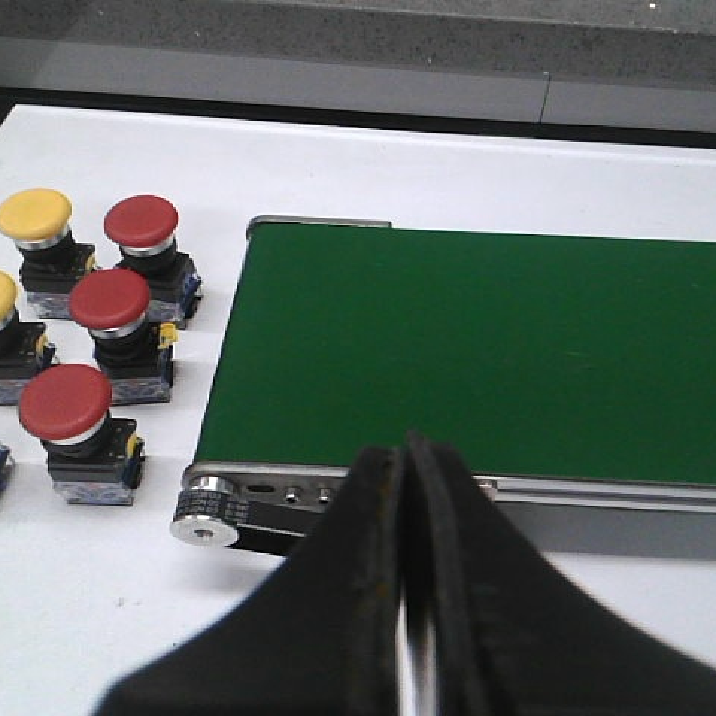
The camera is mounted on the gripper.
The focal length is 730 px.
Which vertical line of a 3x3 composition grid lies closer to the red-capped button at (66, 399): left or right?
left
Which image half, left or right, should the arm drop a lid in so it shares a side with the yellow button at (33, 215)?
left
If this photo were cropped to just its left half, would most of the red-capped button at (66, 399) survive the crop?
yes
